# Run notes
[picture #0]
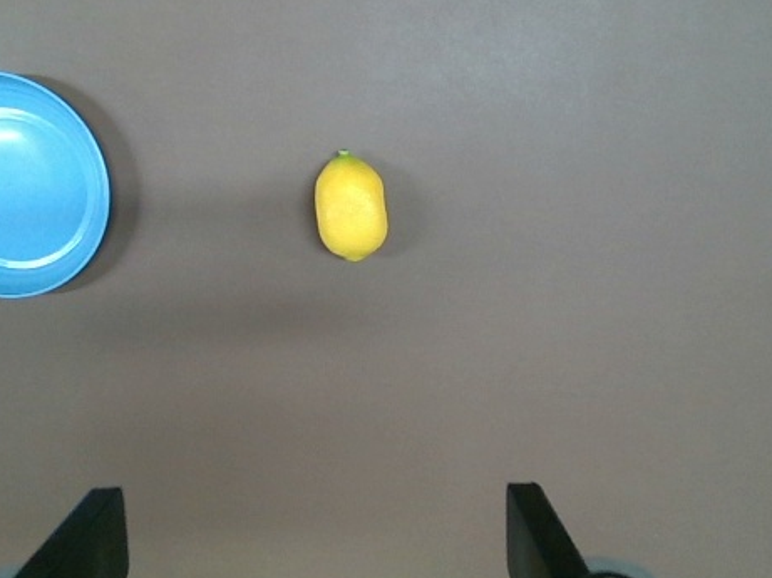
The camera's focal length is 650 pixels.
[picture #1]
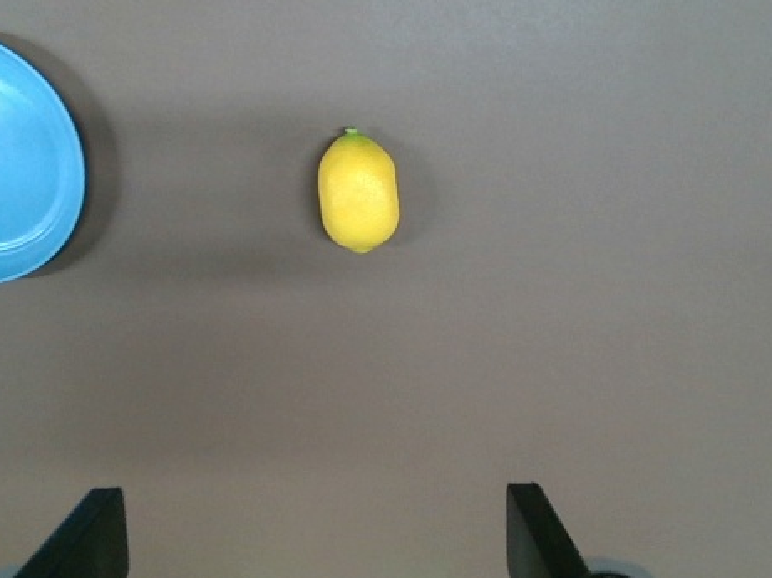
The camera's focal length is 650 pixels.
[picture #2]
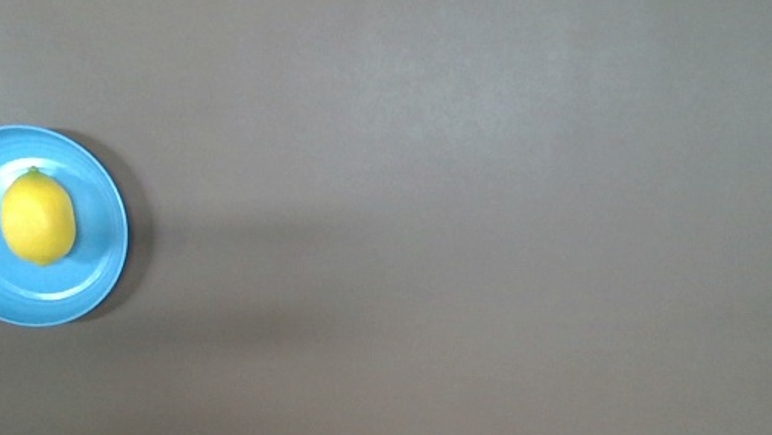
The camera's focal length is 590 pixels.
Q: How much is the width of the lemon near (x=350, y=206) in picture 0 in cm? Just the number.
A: 6.0
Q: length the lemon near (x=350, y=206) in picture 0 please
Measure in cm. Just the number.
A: 9.5
